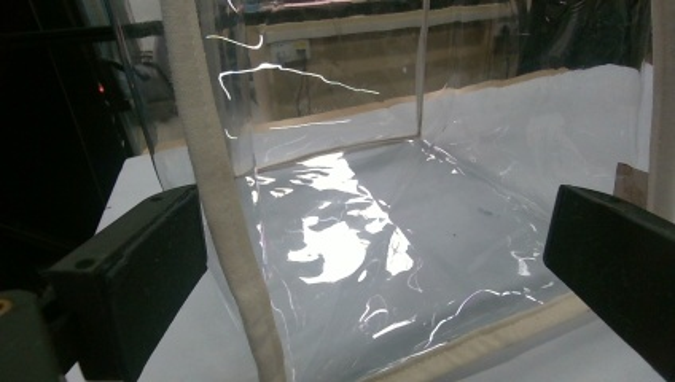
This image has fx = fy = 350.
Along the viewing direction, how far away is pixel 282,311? 18.6 cm
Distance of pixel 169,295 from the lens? 7.8 cm
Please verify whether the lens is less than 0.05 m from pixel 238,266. no
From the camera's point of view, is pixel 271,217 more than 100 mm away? yes
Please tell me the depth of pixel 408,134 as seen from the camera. 39.2 cm
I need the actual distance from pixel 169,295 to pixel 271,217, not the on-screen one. 18.2 cm
